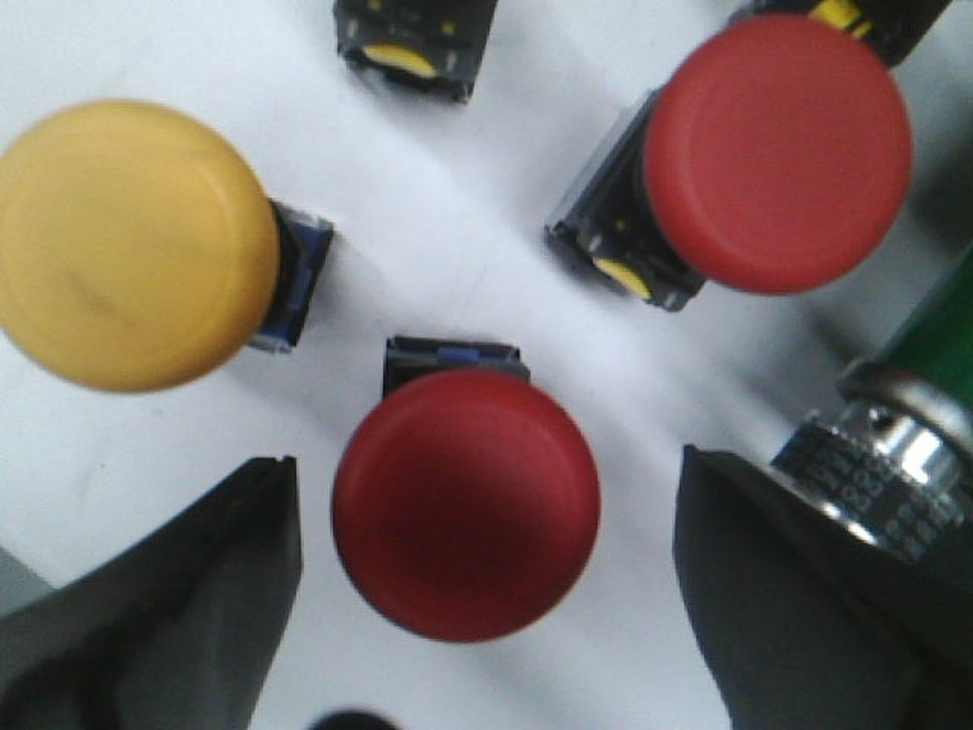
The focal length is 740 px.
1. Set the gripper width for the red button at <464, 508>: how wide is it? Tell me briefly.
Approximately 3.7 centimeters.
